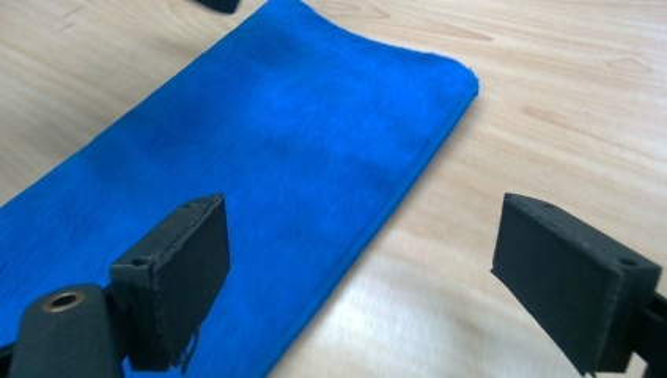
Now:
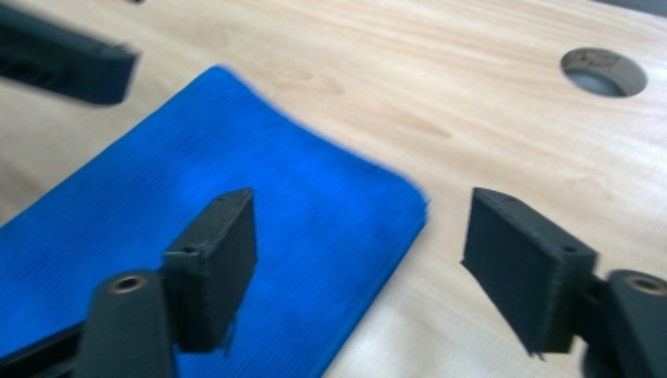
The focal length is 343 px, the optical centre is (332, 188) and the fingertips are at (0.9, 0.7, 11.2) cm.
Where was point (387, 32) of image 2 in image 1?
out of view
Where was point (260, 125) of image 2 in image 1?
[322, 37]
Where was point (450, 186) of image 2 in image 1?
[495, 73]
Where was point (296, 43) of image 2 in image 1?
out of view
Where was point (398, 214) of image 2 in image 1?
[452, 87]
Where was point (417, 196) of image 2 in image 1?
[468, 72]
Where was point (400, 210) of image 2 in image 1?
[451, 84]
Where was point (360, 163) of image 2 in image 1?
[414, 55]
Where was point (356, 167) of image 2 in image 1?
[410, 61]
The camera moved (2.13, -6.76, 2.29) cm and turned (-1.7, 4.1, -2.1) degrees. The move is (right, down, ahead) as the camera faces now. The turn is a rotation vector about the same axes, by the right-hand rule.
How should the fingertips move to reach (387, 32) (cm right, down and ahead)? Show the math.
In image 1: out of view, so can't triangulate
Depth by eye ≈ 25.1 cm
Right of the camera = (x - centre x) × depth / focal length = (387 - 332) × 25.1 / 343 = 4.0 cm
Down from the camera = (y - centre y) × depth / focal length = (32 - 188) × 25.1 / 343 = -11.4 cm
Offset = (right, down, depth) - fingertips = (4.0, -11.4, 25.1) - (0.9, 0.7, 11.2) = (3.1, -12.1, 13.9) cm
Between the fingers? no
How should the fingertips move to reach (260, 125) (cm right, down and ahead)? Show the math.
In image 1: (322, 37)
Lens distortion: small
Without the rotation = (322, 37) rotated by (1.7, -4.1, 2.1) degrees = (303, 23)
Shift in y = 23 - 125 = -102 px
Pixels from centre = 23 - 188 = -165 px
Depth = (focal length × move down - pixels from centre × move ahead) / shift = (343 × (-6.76) - (-165) × 2.29) / (-102) = (-2318.68 - (-377.85)) / (-102) = -1940.83 / (-102) = 19.0 cm
Right of the camera = (x - centre x) × depth / focal length = (260 - 332) × 19.0 / 343 = -4.0 cm
Down from the camera = (y - centre y) × depth / focal length = (125 - 188) × 19.0 / 343 = -3.5 cm
Offset = (right, down, depth) - fingertips = (-4.0, -3.5, 19.0) - (0.9, 0.7, 11.2) = (-4.9, -4.2, 7.8) cm
Between the fingers? no
